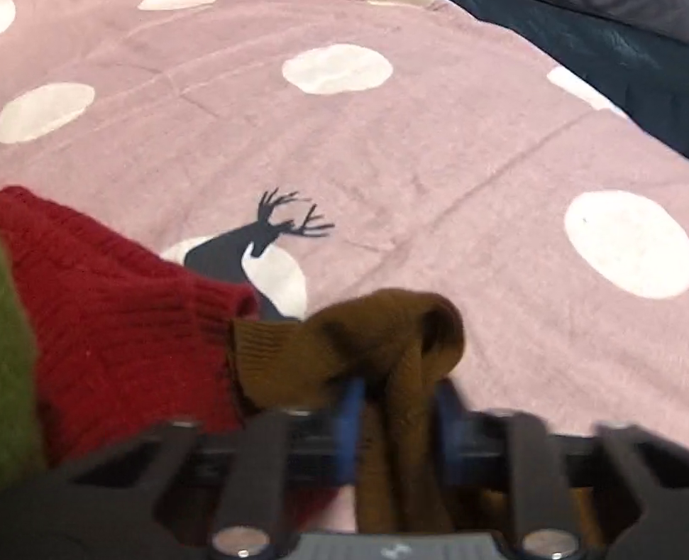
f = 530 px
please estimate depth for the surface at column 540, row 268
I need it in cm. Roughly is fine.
approximately 20 cm
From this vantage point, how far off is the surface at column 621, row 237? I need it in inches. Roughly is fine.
approximately 8 in
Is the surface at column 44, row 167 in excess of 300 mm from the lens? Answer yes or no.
no
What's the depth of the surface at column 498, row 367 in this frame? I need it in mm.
approximately 169 mm
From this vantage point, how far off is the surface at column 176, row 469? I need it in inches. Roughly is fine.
approximately 3 in
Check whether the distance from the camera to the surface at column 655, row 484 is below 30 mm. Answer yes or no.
no
